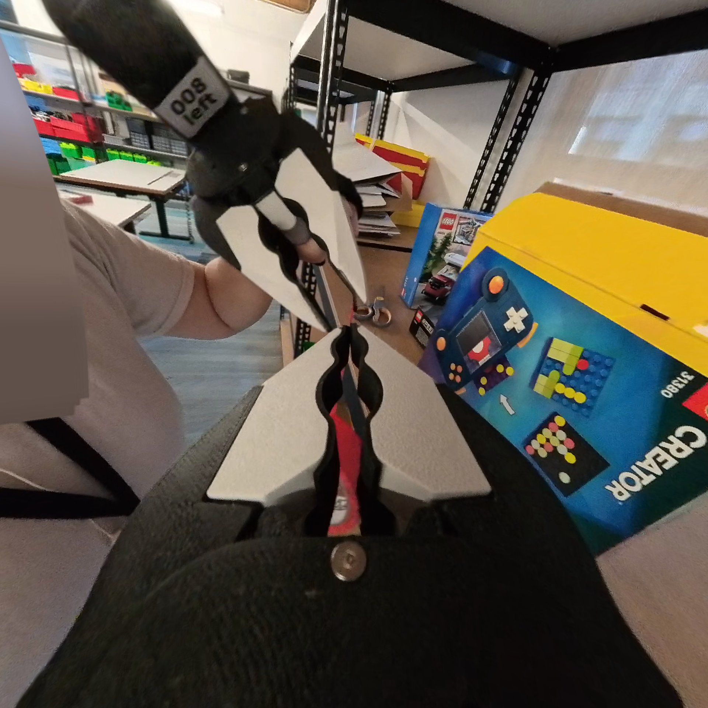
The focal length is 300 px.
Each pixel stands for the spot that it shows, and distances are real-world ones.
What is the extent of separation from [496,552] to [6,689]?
0.25 m

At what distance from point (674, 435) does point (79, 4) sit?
0.991 feet

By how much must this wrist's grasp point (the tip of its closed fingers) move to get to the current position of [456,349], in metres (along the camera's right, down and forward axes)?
(0.089, 0.010, 0.101)

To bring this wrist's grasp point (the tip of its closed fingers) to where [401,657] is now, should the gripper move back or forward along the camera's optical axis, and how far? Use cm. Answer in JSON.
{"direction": "back", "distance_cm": 11.3}

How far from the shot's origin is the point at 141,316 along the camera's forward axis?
1.185 feet

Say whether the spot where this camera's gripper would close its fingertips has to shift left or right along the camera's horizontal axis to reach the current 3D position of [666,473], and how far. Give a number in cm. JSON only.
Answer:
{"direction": "right", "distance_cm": 13.9}

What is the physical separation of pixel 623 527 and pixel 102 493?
332mm

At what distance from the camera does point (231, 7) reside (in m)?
4.41

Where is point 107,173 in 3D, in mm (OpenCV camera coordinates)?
(-2266, -1659, 2735)

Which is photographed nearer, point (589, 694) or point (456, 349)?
point (589, 694)

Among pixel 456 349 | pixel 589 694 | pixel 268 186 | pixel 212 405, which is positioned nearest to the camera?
pixel 589 694

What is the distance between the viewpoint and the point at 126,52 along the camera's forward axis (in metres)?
0.14

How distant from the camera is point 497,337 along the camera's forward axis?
0.701ft

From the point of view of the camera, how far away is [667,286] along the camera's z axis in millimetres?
137

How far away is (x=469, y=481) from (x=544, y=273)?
167 mm

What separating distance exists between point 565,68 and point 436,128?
73.3 centimetres

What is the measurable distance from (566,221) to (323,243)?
15.5 centimetres

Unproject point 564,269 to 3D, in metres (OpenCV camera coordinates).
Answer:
(0.122, -0.049, 0.172)

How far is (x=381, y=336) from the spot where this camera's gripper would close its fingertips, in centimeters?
43.4

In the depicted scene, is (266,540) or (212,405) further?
(212,405)

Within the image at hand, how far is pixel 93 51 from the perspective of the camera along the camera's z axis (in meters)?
0.13

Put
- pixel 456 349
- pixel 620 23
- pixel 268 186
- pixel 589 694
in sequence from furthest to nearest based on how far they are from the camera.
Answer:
pixel 620 23, pixel 456 349, pixel 268 186, pixel 589 694

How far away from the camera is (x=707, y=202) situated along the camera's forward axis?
0.53 metres

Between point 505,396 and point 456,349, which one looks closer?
point 505,396

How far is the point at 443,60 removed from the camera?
1123 millimetres

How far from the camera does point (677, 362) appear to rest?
5.02 inches

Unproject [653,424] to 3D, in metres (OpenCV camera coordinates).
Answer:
(0.136, 0.032, 0.135)
